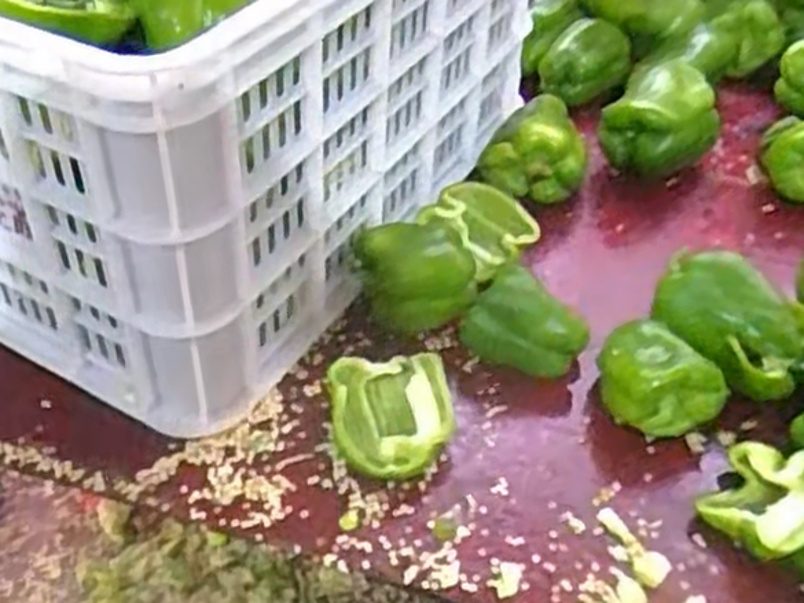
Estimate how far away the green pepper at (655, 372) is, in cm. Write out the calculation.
Edges: (608, 335), (716, 418)
Real size ≈ 8.9 cm
Apparent size = √((716 - 608)² + (418 - 335)²) = 136 px
Focal length ≈ 950 px
Depth = focal length · real size / apparent size = 950 · 8.9 / 136 = 62.2 cm
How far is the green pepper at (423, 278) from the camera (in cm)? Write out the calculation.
Edges: (362, 277), (476, 277)
Real size ≈ 8.3 cm
Apparent size = 476 - 362 = 114 px
Depth = focal length · real size / apparent size = 950 · 8.3 / 114 = 69.2 cm
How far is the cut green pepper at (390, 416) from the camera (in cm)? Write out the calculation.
Edges: (329, 418), (455, 418)
Real size ≈ 8.2 cm
Apparent size = 455 - 329 = 126 px
Depth = focal length · real size / apparent size = 950 · 8.2 / 126 = 61.8 cm
